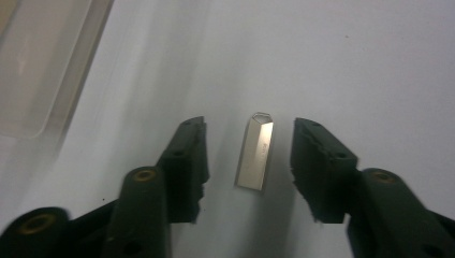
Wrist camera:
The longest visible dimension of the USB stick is 3.9 cm.
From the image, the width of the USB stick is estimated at 1.4 cm.
